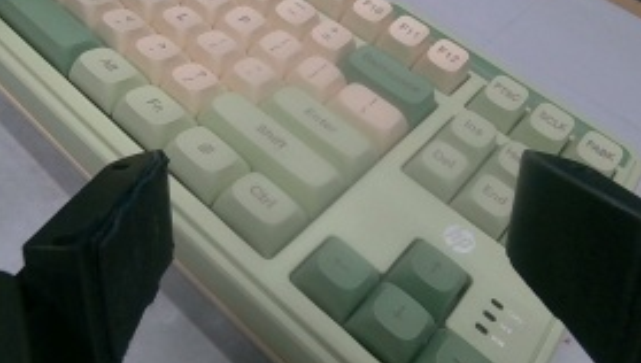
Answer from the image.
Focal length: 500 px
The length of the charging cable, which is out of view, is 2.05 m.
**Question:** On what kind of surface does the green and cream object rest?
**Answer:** It rests on a plain, greyish surface.

**Question:** How far do you reckon the arrow keys located at (400, 311) is from point (161, 327)?
**Answer:** 6.7 centimetres.

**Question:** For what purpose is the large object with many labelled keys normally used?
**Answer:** Typing on a computer

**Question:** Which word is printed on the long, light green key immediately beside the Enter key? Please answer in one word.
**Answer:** Shift

**Question:** Which object, the arrow keys located at (400, 311) or point (12, 33), has more distance to the camera?
**Answer:** Point (12, 33).

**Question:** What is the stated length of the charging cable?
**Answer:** The stated length of the charging cable is 2.05 m.

**Question:** Depth reading at point (269, 47)?
**Answer:** 18.4 centimetres.

